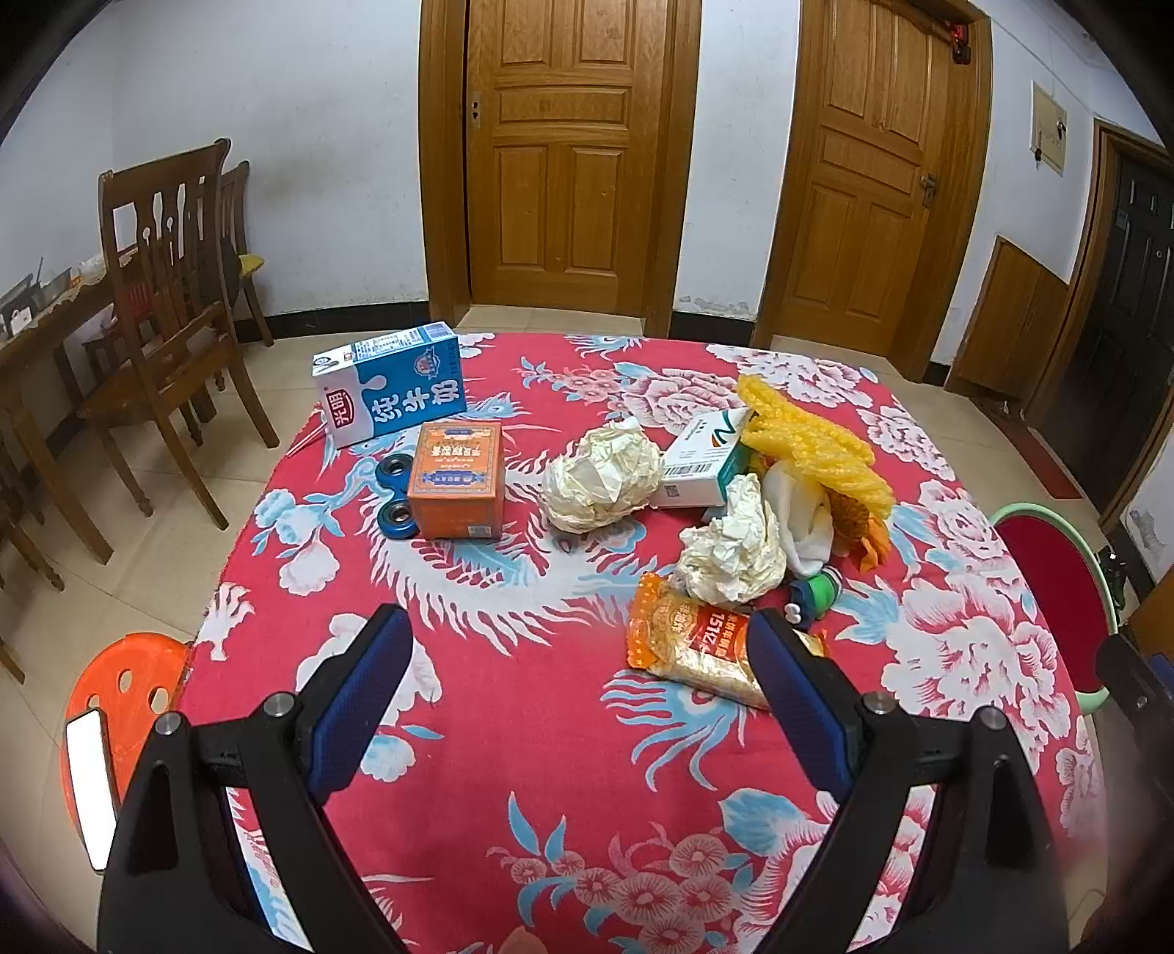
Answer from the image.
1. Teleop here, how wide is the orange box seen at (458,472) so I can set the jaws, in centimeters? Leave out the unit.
4.7
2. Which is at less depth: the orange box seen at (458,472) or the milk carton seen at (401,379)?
orange box
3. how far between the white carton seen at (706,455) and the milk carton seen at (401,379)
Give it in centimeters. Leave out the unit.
21.2
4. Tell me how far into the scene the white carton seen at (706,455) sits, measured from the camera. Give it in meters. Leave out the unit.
0.254
